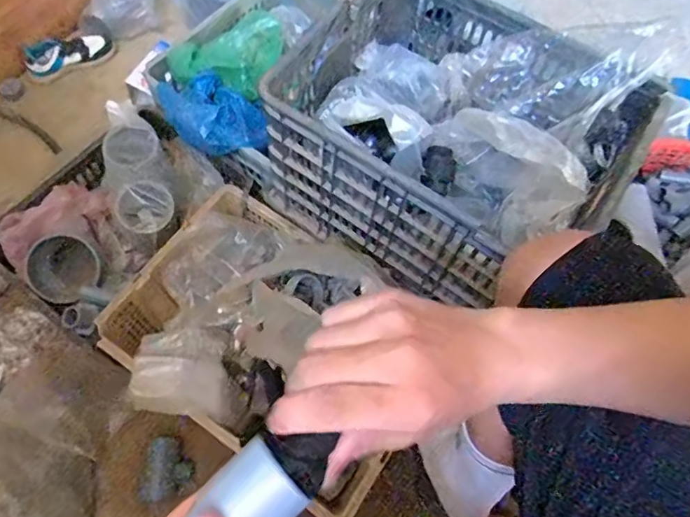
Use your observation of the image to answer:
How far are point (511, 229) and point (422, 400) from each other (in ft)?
1.597

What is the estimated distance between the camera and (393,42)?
0.879 metres

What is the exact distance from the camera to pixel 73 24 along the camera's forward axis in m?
1.222

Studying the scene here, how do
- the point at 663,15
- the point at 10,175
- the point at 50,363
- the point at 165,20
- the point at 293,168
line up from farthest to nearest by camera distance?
the point at 663,15
the point at 165,20
the point at 10,175
the point at 50,363
the point at 293,168

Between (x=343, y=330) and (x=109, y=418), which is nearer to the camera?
(x=343, y=330)

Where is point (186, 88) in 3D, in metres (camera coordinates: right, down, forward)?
(-0.307, -0.330, 0.961)

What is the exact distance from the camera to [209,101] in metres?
0.908

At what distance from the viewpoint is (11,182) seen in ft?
3.516

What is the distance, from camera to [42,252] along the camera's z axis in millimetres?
866

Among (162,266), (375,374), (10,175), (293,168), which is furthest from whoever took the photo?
(10,175)

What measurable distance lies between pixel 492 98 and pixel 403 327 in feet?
1.984

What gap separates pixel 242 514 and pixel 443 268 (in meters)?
0.522

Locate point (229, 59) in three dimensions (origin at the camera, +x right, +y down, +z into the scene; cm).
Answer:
(-23.7, -40.8, 101.5)

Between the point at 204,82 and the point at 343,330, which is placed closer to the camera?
the point at 343,330

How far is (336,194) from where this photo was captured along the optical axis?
2.396ft

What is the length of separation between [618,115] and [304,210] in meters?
0.481

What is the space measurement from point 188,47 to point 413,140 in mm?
587

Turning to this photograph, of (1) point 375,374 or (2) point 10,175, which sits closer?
(1) point 375,374

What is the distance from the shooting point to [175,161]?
100.8 cm

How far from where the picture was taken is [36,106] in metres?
1.178

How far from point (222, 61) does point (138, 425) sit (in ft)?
2.360

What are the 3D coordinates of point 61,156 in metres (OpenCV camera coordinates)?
(-0.652, -0.235, 1.131)

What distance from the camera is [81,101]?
3.920ft
